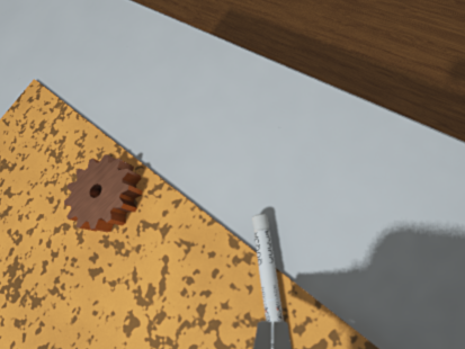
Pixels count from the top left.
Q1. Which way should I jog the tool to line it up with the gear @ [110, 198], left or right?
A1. Left.

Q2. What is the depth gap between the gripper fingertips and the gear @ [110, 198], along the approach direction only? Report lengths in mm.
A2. 72 mm.

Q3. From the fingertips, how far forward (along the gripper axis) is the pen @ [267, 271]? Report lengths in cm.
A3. 3 cm.

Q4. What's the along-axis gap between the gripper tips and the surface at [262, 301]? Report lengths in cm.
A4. 3 cm.

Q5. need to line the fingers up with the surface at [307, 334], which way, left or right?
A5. Right.

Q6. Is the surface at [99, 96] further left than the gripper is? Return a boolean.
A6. True

